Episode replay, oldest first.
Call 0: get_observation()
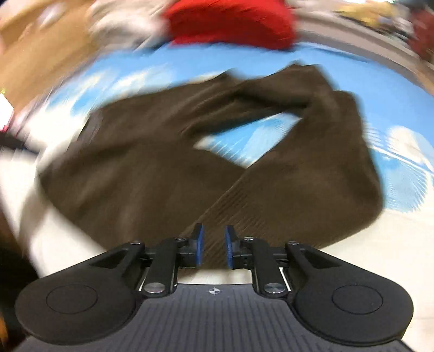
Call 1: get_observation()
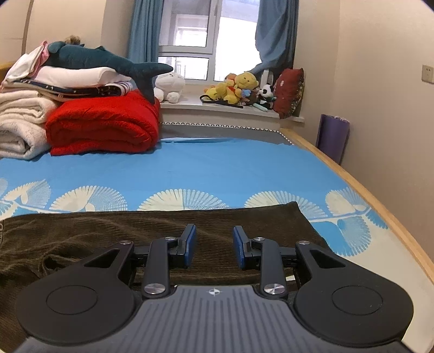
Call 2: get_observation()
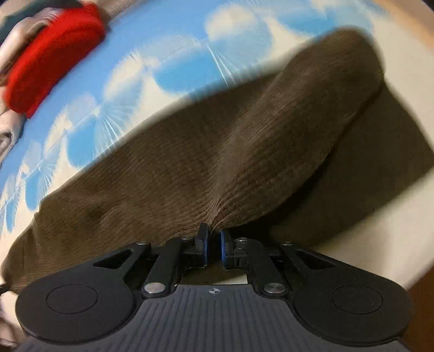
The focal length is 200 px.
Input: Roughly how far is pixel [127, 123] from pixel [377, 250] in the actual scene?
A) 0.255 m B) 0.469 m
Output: B
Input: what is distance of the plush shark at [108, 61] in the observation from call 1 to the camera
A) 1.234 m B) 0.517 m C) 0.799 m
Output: C
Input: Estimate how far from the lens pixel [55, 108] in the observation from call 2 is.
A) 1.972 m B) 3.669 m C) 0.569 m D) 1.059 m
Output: C
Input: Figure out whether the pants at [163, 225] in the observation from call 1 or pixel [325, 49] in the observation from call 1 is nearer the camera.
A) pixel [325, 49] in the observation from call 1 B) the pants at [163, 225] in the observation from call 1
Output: B
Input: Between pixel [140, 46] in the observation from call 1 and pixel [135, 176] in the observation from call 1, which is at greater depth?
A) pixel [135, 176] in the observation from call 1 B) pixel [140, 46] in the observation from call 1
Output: B
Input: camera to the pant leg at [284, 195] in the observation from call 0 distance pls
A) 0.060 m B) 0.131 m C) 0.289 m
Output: C
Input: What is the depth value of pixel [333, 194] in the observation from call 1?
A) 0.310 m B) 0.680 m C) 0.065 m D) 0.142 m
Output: B
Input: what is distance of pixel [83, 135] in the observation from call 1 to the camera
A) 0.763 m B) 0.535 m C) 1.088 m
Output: A
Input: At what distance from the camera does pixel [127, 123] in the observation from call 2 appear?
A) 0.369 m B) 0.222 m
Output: A
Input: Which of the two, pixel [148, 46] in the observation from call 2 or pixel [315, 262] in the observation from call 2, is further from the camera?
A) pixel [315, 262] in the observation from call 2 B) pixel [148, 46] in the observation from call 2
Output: B
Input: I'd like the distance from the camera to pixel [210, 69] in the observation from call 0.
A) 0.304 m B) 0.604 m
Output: B
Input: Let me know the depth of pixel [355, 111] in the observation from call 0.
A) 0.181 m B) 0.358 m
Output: B
